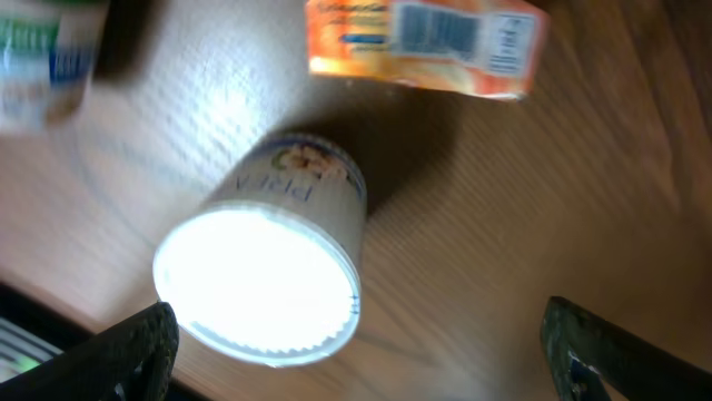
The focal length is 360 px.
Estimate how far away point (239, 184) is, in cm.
14.1
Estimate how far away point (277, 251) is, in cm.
12.7
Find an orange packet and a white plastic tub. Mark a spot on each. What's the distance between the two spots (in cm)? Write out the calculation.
Orange packet: at (446, 45), depth ~ 11.2 cm
White plastic tub: at (256, 263), depth ~ 13.1 cm
Difference in the image plane ~ 9.6 cm
Depth difference = 13.1 - 11.2 = 1.9 cm
Distance = sqrt(difference in the image plane**2 + depth difference**2) = sqrt(9.6**2 + 1.9**2) = 9.8 cm
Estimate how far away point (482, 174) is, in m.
0.190
